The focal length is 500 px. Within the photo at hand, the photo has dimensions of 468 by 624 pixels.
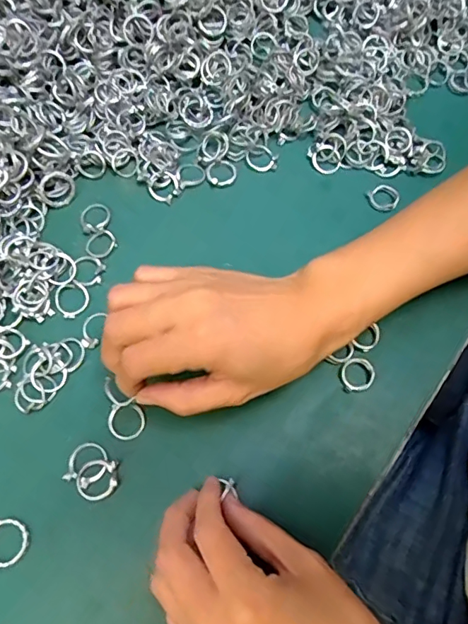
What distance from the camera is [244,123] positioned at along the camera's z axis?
15.08 inches

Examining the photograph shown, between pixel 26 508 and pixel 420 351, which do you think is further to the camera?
pixel 420 351

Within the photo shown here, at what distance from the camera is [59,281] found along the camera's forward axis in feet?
1.082

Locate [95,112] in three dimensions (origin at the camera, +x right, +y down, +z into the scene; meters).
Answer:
(-0.105, -0.150, 0.374)

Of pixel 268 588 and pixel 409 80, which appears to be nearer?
pixel 268 588

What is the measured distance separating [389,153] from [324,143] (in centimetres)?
4.8

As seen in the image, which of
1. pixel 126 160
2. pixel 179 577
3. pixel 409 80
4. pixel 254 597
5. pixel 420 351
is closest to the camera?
pixel 254 597

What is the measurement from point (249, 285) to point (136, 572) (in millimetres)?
166

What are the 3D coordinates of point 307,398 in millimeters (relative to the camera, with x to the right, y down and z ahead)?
(45, 53, 309)

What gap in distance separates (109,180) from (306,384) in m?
0.203

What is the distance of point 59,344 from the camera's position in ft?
1.023

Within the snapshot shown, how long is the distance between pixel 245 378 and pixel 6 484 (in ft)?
0.513

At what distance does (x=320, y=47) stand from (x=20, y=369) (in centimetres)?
33.2

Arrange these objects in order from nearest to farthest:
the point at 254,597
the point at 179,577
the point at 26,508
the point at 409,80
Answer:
the point at 254,597
the point at 179,577
the point at 26,508
the point at 409,80

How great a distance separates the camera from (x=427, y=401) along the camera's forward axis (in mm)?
317

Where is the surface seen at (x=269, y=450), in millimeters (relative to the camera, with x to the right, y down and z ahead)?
(21, 81, 299)

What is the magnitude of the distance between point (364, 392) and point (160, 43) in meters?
0.308

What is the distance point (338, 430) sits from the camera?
30.3 cm

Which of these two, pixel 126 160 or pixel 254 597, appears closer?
pixel 254 597

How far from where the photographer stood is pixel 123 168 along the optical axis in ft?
1.210

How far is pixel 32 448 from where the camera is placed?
0.296 meters

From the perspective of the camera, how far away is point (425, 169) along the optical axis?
0.374 meters

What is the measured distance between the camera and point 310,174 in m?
0.375
